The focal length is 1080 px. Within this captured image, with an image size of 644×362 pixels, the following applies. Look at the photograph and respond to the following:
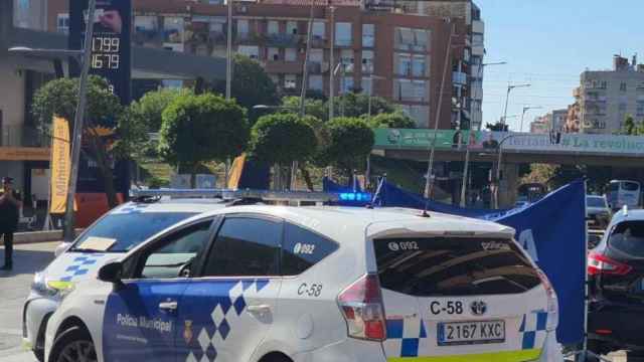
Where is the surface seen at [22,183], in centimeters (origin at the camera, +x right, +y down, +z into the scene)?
(-1489, 13, 5362)

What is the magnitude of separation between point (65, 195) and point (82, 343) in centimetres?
2484

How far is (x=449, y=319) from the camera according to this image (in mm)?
6102

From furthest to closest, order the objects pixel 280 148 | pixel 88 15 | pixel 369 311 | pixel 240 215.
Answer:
pixel 280 148 → pixel 88 15 → pixel 240 215 → pixel 369 311

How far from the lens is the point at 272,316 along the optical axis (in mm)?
6281

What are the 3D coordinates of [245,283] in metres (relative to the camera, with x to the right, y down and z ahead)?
(-0.47, 0.62, 6.59)

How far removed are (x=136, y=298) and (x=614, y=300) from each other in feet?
14.8

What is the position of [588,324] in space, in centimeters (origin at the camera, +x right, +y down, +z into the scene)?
(239, 129, 968)

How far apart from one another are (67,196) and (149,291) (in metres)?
22.8

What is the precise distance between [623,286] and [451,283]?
12.8 ft

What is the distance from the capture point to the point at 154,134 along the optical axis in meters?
68.7

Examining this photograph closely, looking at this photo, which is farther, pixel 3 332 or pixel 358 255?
pixel 3 332

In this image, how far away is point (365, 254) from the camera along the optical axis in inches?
237

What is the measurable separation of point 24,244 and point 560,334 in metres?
21.9

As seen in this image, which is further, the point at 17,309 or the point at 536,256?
the point at 17,309

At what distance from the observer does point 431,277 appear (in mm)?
6129

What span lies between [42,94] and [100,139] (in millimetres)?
2453

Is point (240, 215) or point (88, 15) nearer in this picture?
point (240, 215)

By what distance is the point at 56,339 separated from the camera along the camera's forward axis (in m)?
7.93

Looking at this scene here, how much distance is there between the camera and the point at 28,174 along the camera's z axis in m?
54.2

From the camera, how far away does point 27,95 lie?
2141 inches

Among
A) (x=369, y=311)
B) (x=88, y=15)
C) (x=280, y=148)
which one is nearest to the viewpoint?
(x=369, y=311)

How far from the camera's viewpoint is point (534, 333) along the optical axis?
650 centimetres
